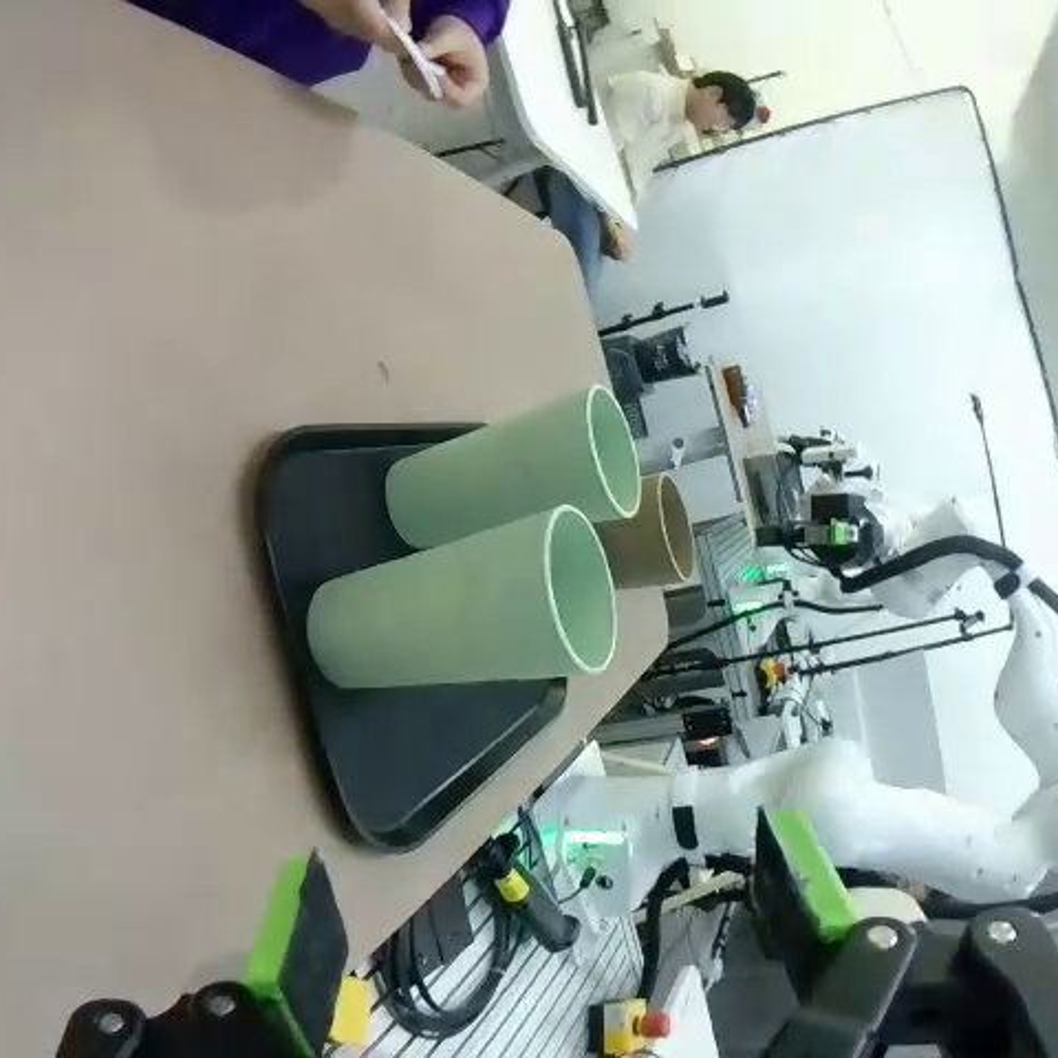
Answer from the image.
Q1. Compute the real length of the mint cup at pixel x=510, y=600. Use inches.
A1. About 6.6 inches, I think.

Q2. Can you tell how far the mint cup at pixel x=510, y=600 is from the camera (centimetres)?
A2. The camera is 37.3 centimetres from the mint cup at pixel x=510, y=600.

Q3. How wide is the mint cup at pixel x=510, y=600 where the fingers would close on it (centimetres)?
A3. I'd put it at 7.0 centimetres.

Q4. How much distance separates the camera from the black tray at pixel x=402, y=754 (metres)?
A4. 0.483 metres, roughly.

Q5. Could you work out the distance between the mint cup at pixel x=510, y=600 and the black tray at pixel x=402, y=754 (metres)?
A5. Best guess: 0.171 metres.

